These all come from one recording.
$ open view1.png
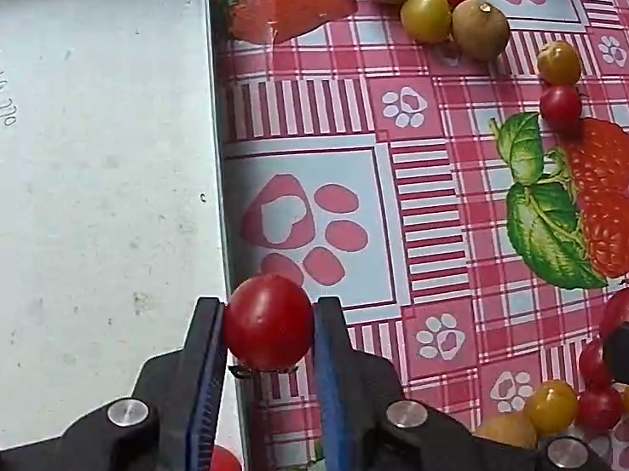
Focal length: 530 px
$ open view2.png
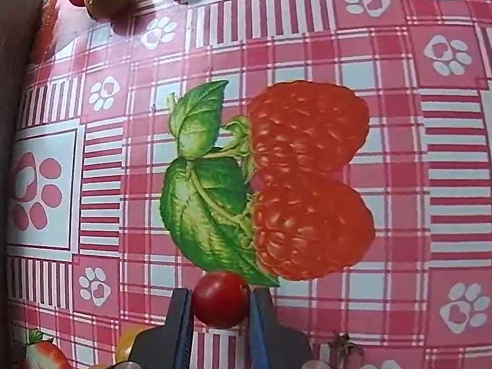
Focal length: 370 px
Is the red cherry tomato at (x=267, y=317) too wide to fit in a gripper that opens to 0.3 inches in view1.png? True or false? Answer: true
